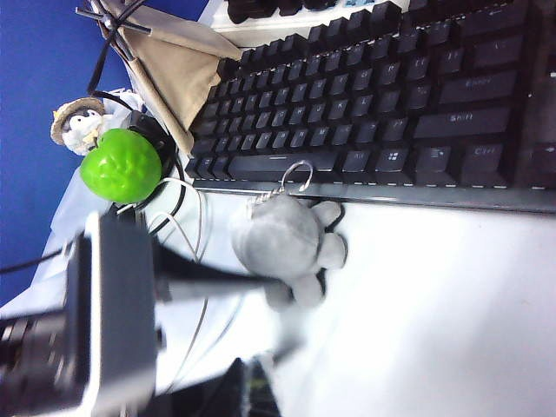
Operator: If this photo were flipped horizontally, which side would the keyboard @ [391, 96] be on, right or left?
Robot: Left
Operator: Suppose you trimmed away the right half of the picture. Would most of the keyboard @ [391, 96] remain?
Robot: No
